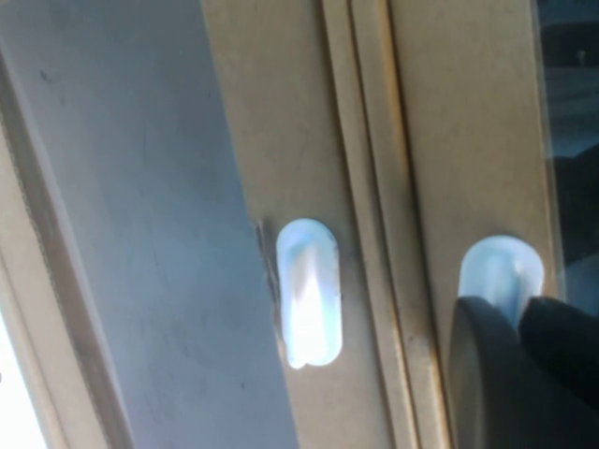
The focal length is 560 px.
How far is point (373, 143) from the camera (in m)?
0.122
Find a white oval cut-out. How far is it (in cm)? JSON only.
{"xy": [306, 245], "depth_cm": 13.2}
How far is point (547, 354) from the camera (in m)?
0.110
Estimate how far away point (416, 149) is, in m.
0.119
